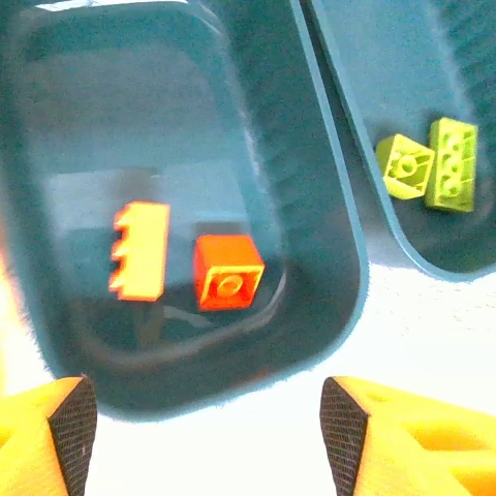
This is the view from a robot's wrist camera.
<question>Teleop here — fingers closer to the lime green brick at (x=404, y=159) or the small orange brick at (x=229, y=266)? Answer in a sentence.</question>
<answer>That's the small orange brick.</answer>
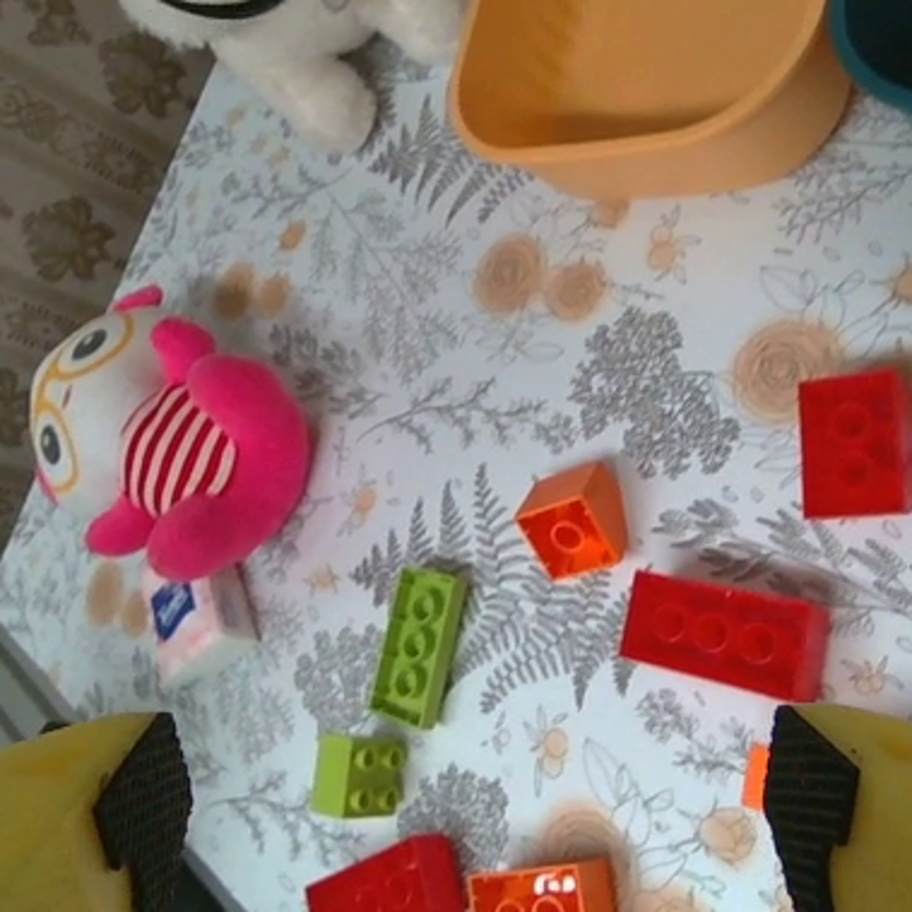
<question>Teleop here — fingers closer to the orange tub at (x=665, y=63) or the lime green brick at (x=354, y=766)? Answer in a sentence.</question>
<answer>That's the lime green brick.</answer>
